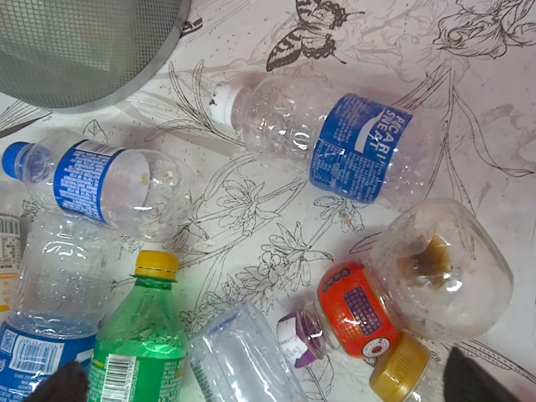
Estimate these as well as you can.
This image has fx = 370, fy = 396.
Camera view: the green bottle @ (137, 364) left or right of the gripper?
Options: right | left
left
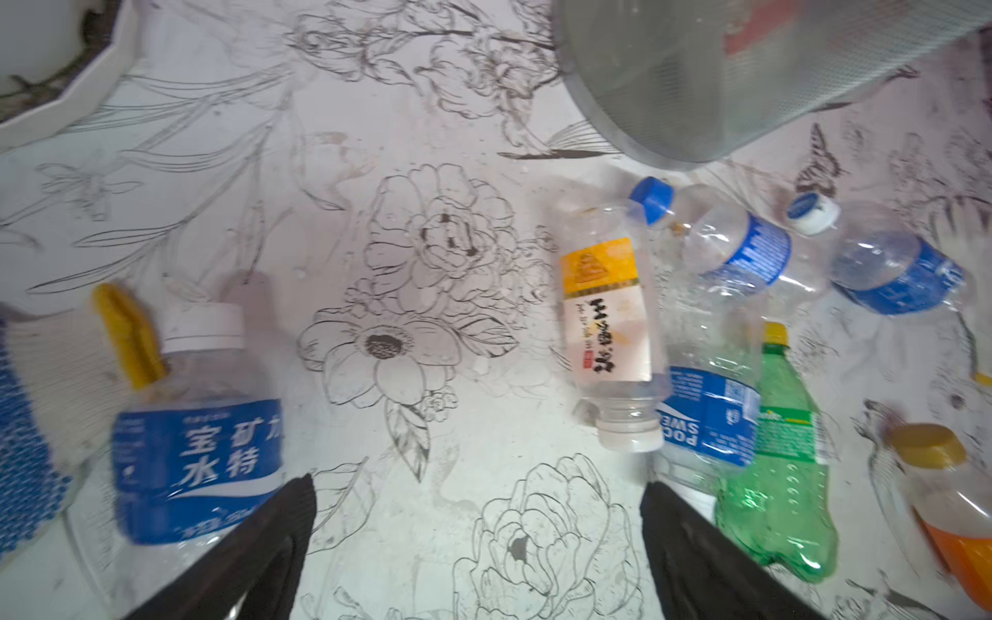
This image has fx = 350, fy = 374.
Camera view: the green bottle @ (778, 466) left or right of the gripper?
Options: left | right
right
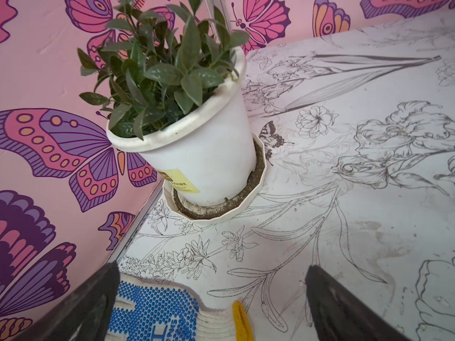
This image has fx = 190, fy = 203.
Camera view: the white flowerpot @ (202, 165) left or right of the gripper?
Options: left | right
left
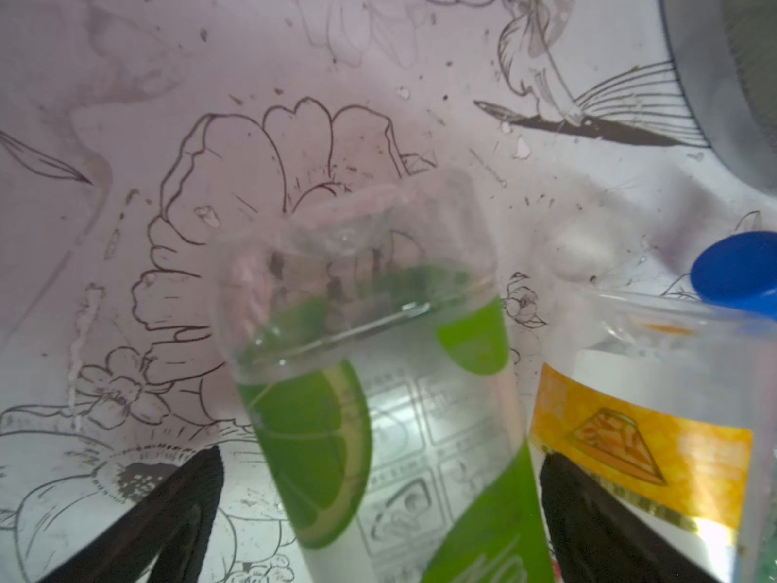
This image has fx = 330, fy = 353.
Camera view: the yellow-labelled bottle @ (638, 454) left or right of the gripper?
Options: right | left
right
